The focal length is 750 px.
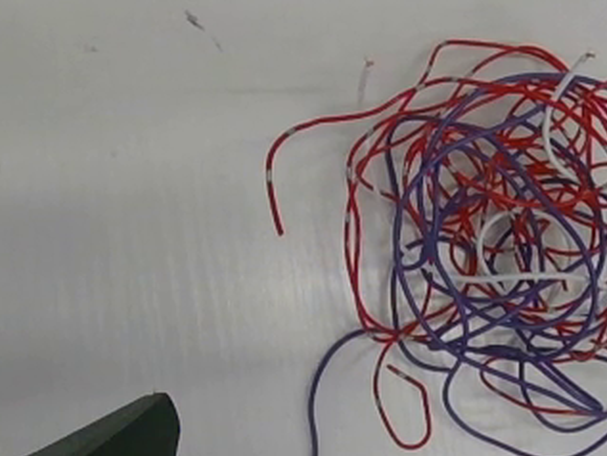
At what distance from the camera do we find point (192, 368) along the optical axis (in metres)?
0.253

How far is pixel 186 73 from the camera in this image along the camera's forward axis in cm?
26.1

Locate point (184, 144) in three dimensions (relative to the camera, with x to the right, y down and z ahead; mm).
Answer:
(-40, -26, 259)

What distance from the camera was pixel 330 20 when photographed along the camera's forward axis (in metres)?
0.267

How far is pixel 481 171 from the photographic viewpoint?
260mm

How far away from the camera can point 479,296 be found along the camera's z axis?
0.255 meters

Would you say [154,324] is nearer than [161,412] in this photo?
No

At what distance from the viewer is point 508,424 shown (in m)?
0.260

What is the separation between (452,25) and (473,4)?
0.44 inches

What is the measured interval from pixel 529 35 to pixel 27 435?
0.220 metres

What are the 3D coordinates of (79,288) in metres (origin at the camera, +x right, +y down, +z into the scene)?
(-0.073, 0.021, 0.252)

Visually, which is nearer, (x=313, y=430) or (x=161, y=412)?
(x=161, y=412)

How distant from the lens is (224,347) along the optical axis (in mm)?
254

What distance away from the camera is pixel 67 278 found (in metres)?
0.252

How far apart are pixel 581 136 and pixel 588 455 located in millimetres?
116

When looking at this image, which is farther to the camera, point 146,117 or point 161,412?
point 146,117

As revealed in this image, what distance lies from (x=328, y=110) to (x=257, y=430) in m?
0.111

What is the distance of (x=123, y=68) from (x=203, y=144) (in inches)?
1.36

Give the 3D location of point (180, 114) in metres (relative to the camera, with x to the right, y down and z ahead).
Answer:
(-0.041, -0.036, 0.260)

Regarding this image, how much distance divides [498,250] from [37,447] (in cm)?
16.8

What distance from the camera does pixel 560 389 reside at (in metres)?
0.264
